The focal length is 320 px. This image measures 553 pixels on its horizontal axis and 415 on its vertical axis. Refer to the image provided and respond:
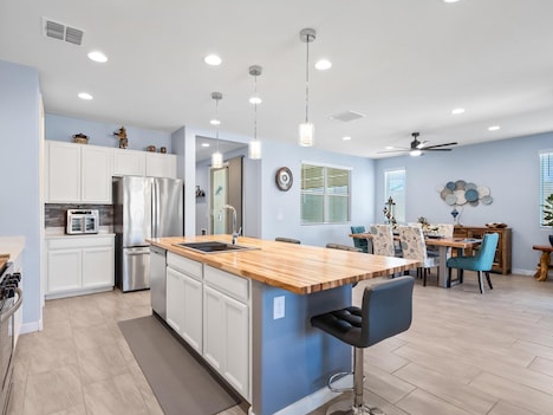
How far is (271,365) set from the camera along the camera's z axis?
1771 mm

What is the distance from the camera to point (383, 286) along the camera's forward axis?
63.6 inches

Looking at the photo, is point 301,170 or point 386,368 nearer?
point 386,368

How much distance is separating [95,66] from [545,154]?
724 cm

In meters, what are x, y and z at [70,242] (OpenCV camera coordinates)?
(-2.80, 0.48, 4.26)

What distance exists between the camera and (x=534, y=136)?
5.91 metres

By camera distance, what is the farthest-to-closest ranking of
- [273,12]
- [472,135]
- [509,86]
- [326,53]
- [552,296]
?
[472,135] → [552,296] → [509,86] → [326,53] → [273,12]

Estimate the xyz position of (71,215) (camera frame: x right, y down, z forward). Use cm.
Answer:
(-288, 12, 441)

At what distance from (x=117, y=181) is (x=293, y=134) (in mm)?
3035

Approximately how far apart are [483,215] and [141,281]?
6630mm

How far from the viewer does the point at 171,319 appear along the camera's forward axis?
3000 millimetres

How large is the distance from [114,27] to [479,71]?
3363 millimetres

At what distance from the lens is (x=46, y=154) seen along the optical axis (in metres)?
4.24

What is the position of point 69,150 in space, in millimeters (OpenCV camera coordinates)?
(-2897, -790, 4406)

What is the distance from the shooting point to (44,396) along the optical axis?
6.76 feet

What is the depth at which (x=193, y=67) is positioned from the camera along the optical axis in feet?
10.2

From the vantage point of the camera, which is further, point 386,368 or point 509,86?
point 509,86

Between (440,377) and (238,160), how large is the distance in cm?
528

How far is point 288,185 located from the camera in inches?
257

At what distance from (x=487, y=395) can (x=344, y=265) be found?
132 cm

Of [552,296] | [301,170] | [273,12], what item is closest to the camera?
[273,12]

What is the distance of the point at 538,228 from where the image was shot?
5.86m

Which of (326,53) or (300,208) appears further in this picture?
(300,208)
